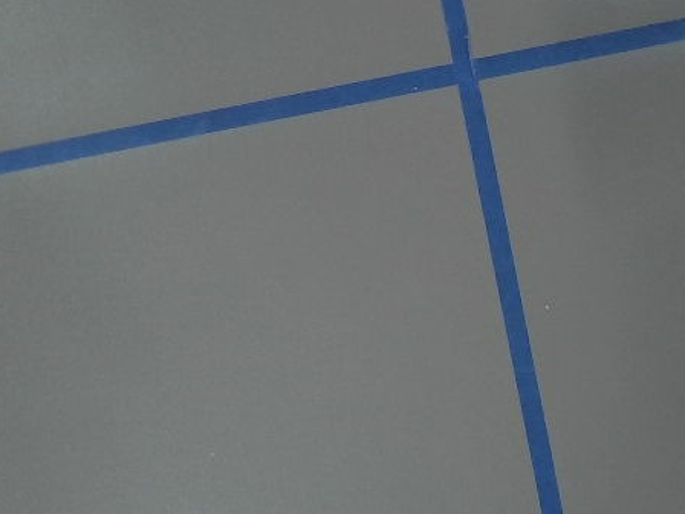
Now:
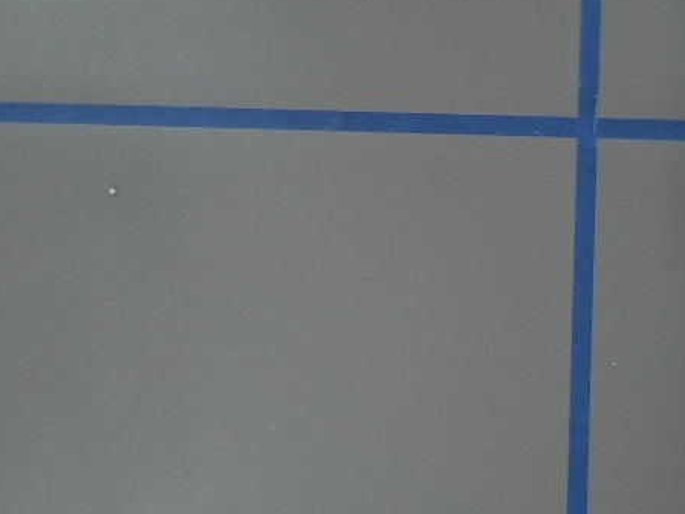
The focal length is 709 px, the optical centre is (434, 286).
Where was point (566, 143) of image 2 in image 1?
[448, 92]
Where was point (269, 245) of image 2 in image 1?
[165, 268]
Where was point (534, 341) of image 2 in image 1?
[461, 304]
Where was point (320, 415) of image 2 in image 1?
[260, 430]
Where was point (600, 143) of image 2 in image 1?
[482, 84]
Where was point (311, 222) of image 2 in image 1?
[202, 234]
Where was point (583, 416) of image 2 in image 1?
[528, 368]
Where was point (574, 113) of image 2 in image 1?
[449, 60]
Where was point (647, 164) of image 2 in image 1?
[535, 96]
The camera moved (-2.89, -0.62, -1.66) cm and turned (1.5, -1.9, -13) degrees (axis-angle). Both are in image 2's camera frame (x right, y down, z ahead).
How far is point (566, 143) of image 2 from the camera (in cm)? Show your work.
Same point in image 1: (448, 92)
Lens distortion: small
With the camera's turn undone = (448, 92) rotated by (-1.5, 1.9, 13) degrees = (512, 122)
Shift in x = 512 - 566 = -54 px
Pixels from centre = 512 - 434 = 78 px
Depth = (focal length * move right - pixels from centre * move ahead) / shift = (709 * (-2.89) - 78 * (-1.66)) / (-54) = (-2049.01 - (-129.48)) / (-54) = -1919.53 / (-54) = 35.5 cm
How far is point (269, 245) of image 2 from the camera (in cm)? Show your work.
Same point in image 1: (165, 268)
Lens distortion: small
With the camera's turn undone = (165, 268) rotated by (-1.5, 1.9, 13) degrees = (200, 230)
Shift in x = 200 - 269 = -69 px
Pixels from centre = 200 - 434 = -234 px
Depth = (focal length * move right - pixels from centre * move ahead) / shift = (709 * (-2.89) - (-234) * (-1.66)) / (-69) = (-2049.01 - 388.44) / (-69) = -2437.45 / (-69) = 35.3 cm
